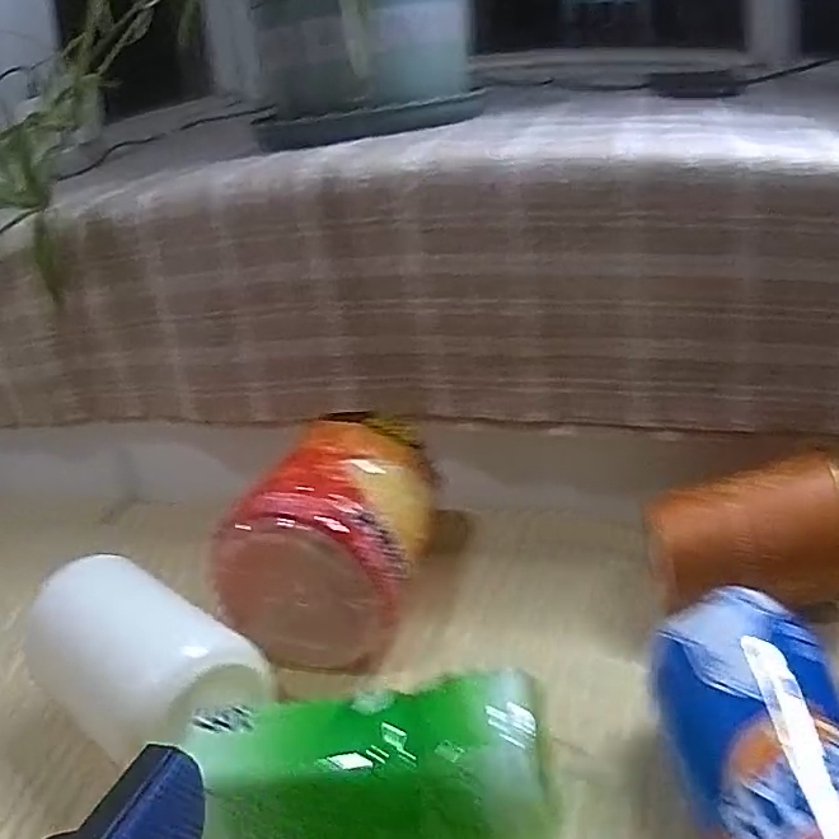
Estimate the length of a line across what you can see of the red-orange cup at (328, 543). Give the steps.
Actual span ≈ 8.1 cm
Edges: (234, 505), (411, 576)
Apparent span = √((411 - 234)² + (576 - 505)²) = 191 px
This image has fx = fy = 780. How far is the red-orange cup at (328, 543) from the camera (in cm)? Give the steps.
Distance = focal length × actual span / apparent span = 780 × 8.1 / 191 = 33.1 cm
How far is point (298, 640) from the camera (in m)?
0.330
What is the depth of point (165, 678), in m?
0.251
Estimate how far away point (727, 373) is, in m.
0.344
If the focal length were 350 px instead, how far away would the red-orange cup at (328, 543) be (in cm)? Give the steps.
Distance = focal length × actual span / apparent span = 350 × 8.1 / 191 = 14.8 cm
